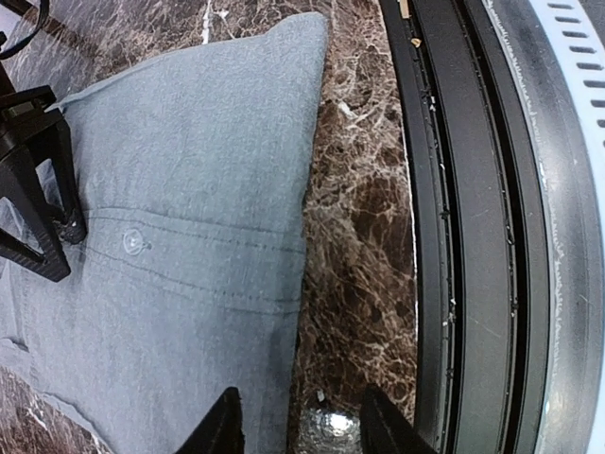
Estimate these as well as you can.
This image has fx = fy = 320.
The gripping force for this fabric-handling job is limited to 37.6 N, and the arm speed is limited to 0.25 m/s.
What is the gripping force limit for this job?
The gripping force is limited to 37.6 N.
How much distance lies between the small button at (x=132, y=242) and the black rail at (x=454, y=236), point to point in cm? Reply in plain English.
In the real scene, the small button at (x=132, y=242) and the black rail at (x=454, y=236) are separated by 16.2 centimeters, point to point.
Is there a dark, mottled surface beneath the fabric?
Yes, there is.
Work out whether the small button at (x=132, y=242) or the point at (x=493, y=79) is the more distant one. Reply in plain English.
Ranking the small button at (x=132, y=242) and the point at (x=493, y=79) by depth, the farther comes out as the small button at (x=132, y=242).
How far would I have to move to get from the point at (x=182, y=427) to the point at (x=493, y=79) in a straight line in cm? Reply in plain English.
The actual distance between the point at (x=182, y=427) and the point at (x=493, y=79) is close to 23.7 centimeters.
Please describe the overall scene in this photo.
A grey-blue piece of fabric with stitched seams and a small button lies on a dark brown, mottled surface. Black gripper parts are visible at the left and bottom edges. Dark and silver strips run along the right side, next to a white slotted edge.
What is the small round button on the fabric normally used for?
Fastening a garment.
